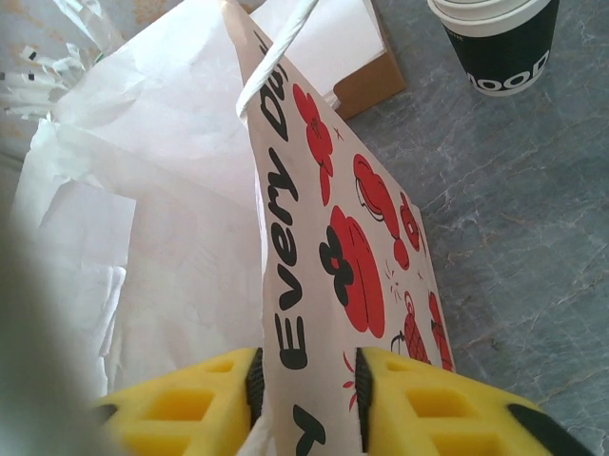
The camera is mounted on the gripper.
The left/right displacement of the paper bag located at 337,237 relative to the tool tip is 10 millimetres to the right.
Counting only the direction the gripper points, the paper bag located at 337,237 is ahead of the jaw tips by 55 millimetres.
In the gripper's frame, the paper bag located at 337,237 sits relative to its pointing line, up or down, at 7 millimetres up.
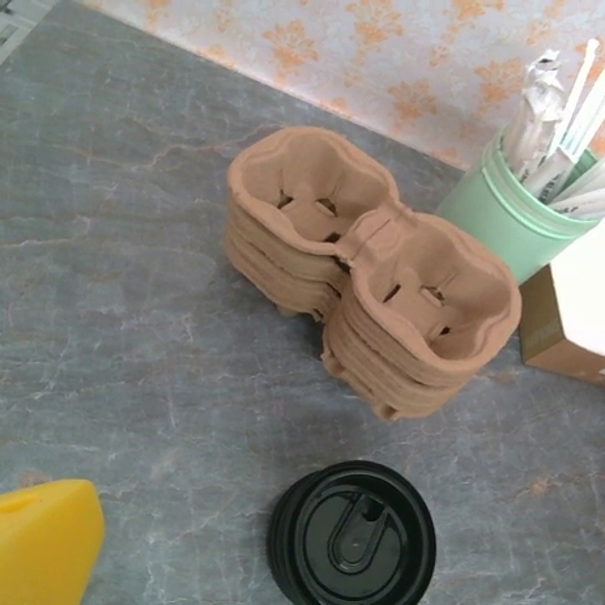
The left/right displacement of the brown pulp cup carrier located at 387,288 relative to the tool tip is 22 millimetres to the right.
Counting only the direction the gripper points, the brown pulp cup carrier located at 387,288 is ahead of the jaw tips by 264 millimetres.
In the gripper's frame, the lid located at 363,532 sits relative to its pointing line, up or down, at 180 millimetres down.
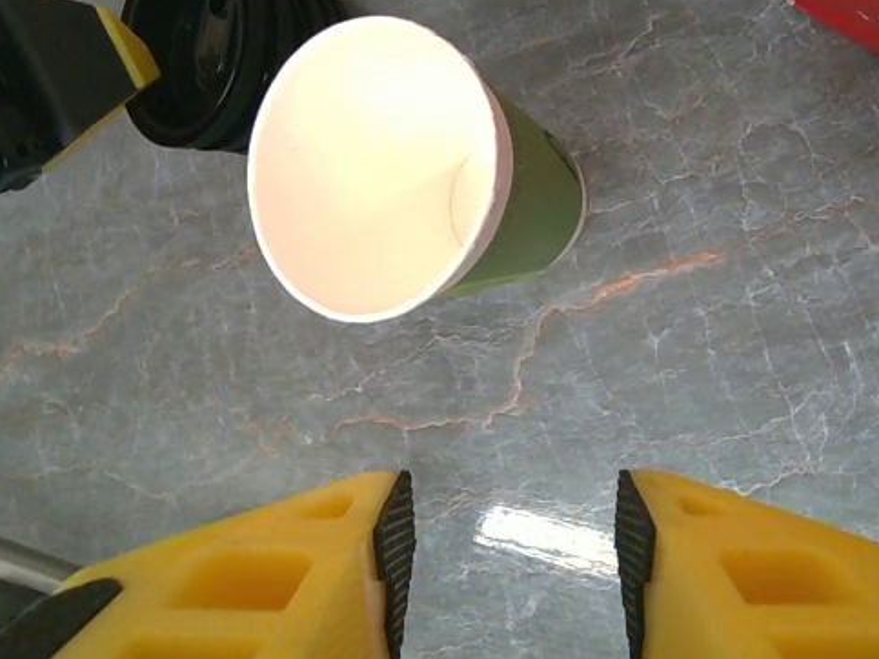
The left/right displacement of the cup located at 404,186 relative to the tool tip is 43 millimetres to the left.
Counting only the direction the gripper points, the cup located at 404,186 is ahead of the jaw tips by 196 millimetres.
